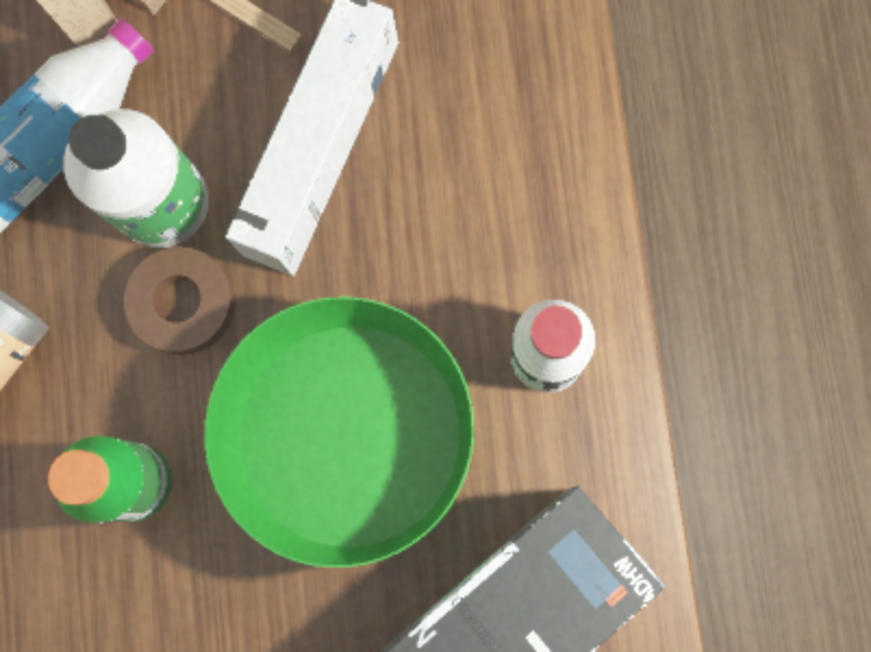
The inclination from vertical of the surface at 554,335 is 90 degrees.
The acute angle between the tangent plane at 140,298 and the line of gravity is 90 degrees.
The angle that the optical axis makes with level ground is 81 degrees.
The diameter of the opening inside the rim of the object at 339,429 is 6.4 inches.
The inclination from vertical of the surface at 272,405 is 90 degrees.
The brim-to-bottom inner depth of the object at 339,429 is 2.2 inches.
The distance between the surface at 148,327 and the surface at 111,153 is 5.8 inches.
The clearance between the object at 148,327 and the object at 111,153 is 0.2 inches.
